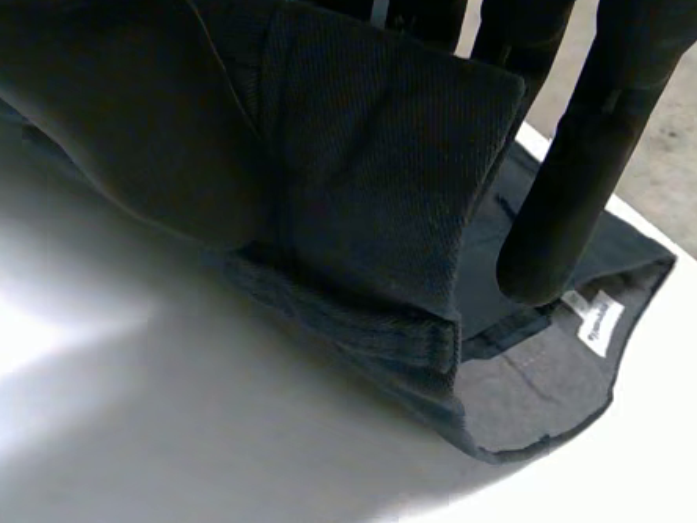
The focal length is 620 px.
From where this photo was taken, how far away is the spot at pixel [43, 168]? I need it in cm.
Depth: 20.0 cm.
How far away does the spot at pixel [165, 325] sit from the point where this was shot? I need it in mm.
It's 178 mm away.
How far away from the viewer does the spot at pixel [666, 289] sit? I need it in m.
Approximately 0.461 m.
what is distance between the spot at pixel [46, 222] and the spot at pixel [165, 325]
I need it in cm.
Just about 4.9 cm.
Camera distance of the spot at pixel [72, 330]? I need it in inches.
Roughly 6.3 in.
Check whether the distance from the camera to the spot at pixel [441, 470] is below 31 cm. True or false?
True
